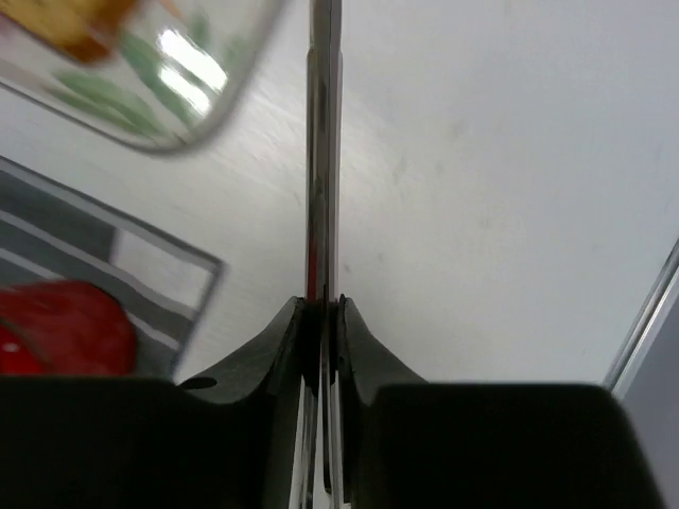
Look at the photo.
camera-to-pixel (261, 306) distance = 25.7 centimeters
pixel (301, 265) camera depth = 25.7 centimeters
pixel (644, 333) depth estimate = 28.2 centimeters
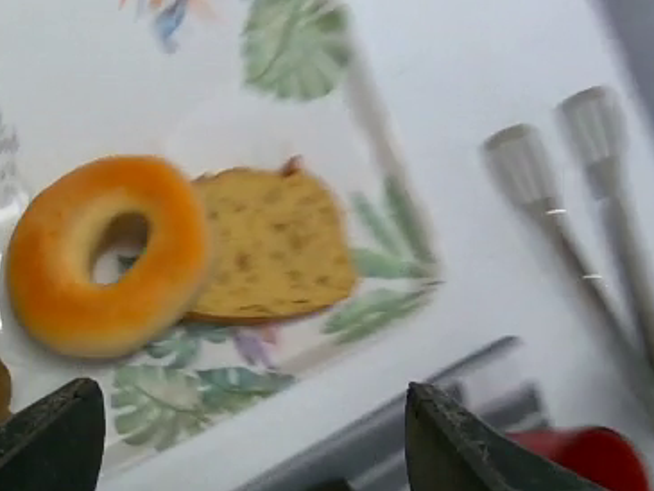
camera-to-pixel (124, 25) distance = 38.6 centimeters
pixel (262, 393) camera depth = 37.9 centimeters
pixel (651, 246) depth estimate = 60.2 centimeters
